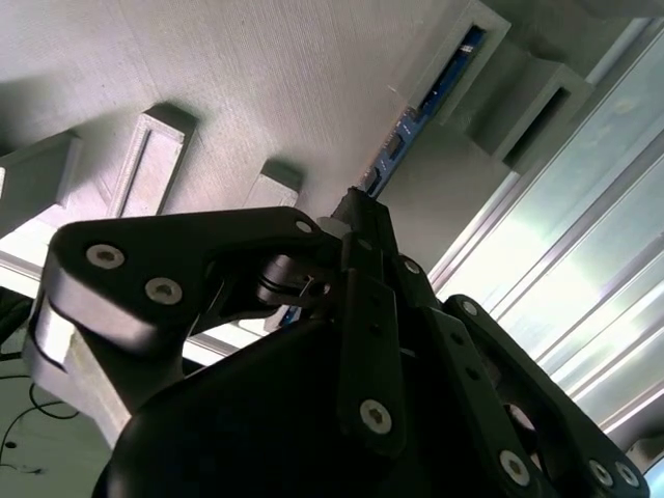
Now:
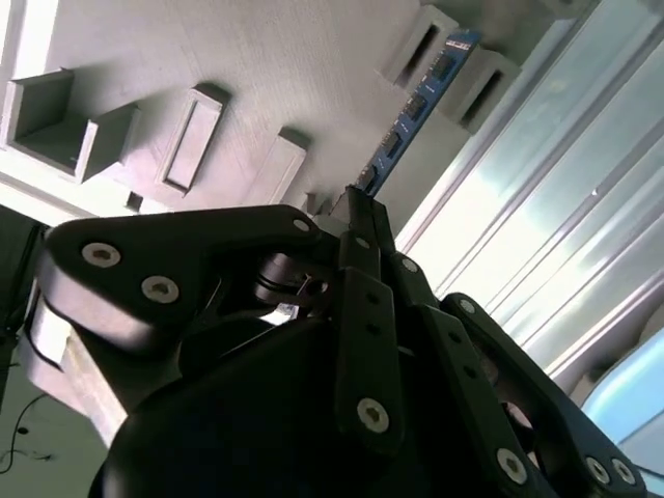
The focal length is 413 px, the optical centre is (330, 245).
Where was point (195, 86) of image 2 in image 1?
[149, 110]
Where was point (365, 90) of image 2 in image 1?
[375, 112]
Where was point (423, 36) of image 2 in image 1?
[461, 42]
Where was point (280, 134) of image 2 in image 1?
[264, 171]
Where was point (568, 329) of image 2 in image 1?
[615, 390]
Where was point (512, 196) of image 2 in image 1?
[557, 240]
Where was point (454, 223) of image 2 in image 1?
[484, 273]
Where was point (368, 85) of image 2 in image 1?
[380, 106]
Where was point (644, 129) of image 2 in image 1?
out of view
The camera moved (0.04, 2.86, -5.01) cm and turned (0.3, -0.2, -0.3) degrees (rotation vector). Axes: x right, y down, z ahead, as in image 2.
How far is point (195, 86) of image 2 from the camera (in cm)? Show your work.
Same point in image 1: (149, 110)
Lens distortion: small
Without the rotation = (149, 110) rotated by (-0.3, 0.2, 0.3) degrees = (152, 112)
Parallax in x = 152 - 195 = -43 px
Pixels from centre = 152 - 330 = -178 px
Depth = (focal length * move right - pixels from centre * move ahead) / parallax = (413 * 0.04 - (-178) * (-5.01)) / (-43) = (16.52 - 891.78) / (-43) = -875.26 / (-43) = 20.4 cm
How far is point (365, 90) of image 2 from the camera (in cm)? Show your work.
Same point in image 1: (375, 112)
Lens distortion: small
Without the rotation = (375, 112) rotated by (-0.3, 0.2, 0.3) degrees = (377, 115)
Parallax in y = 115 - 90 = 25 px
Pixels from centre = 115 - 245 = -130 px
Depth = (focal length * move down - pixels from centre * move ahead) / parallax = (413 * 2.86 - (-130) * (-5.01)) / 25 = (1181.18 - 651.3) / 25 = 529.88 / 25 = 21.2 cm
